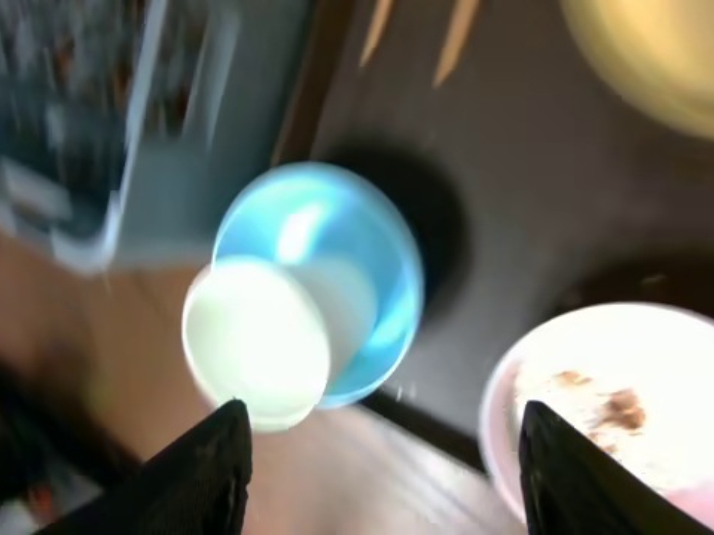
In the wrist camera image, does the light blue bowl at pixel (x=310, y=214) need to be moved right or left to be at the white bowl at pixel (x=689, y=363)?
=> right
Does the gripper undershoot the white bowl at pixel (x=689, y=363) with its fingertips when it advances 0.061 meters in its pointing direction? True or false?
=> True
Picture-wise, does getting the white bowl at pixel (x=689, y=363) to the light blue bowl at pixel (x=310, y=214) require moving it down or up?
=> up
